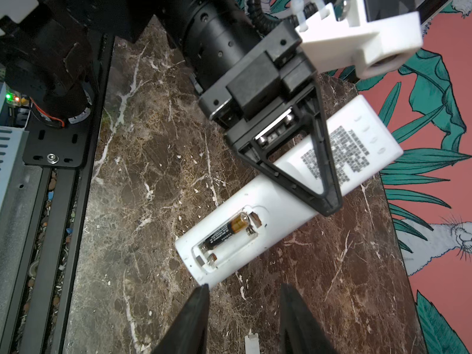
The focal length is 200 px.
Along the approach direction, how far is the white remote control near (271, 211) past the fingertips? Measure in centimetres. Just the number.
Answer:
6.3
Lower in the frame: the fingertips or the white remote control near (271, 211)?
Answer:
the fingertips
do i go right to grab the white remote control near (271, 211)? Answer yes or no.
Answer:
yes
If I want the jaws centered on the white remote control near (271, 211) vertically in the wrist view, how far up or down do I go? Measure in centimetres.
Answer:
up: 0.2
